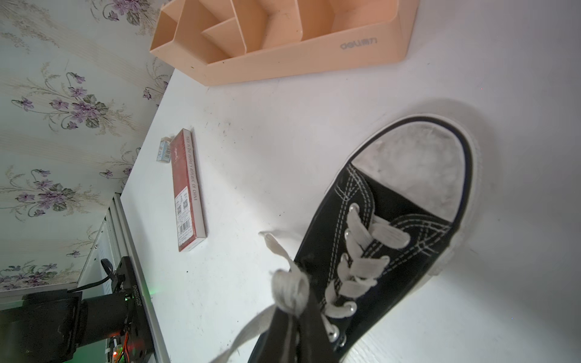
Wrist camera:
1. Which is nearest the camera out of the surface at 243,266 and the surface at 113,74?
surface at 243,266
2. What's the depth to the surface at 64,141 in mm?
449
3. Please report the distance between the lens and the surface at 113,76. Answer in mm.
456
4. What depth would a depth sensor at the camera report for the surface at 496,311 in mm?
118
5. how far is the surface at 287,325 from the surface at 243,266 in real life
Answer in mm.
180
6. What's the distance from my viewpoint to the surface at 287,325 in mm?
70
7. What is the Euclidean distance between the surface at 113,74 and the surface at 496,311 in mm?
682
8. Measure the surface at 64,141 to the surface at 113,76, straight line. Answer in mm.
172
